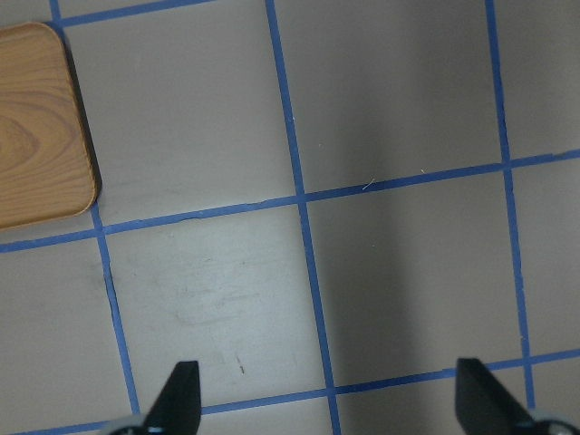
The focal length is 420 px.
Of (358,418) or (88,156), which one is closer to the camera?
(88,156)

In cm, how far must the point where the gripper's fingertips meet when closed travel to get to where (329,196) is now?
34.2

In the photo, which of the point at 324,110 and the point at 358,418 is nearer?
the point at 324,110

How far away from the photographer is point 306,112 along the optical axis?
1.582 ft

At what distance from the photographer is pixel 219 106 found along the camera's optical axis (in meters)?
0.48

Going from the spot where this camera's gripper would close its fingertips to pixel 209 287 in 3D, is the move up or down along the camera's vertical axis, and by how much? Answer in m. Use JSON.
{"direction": "down", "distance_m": 0.027}

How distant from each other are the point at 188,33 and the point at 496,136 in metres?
0.37

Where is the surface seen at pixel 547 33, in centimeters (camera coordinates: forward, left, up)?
(47.1, -28.7, 20.8)

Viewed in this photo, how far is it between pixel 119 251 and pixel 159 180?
98mm

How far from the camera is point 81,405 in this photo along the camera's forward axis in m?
0.52

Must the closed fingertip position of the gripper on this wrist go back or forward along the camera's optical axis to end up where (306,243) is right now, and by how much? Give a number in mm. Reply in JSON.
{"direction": "forward", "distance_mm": 336}

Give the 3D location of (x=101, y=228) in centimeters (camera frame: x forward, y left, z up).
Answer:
(49.6, 22.9, -1.4)

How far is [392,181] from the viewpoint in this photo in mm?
489

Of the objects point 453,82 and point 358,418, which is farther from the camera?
point 358,418

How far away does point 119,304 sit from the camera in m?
0.51

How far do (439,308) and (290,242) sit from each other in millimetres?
195

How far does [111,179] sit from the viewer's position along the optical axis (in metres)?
0.49

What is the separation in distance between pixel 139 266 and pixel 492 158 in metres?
0.43

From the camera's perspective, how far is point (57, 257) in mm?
500

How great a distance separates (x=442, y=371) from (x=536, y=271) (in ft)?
0.54

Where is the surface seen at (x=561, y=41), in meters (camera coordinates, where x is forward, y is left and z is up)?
(0.472, -0.303, 0.199)

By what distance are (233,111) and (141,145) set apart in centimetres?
11.4

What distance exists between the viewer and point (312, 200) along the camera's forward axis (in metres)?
0.49

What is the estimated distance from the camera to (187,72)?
1.570ft

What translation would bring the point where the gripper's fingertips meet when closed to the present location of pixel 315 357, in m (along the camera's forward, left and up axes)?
(0.349, -0.015, -0.113)
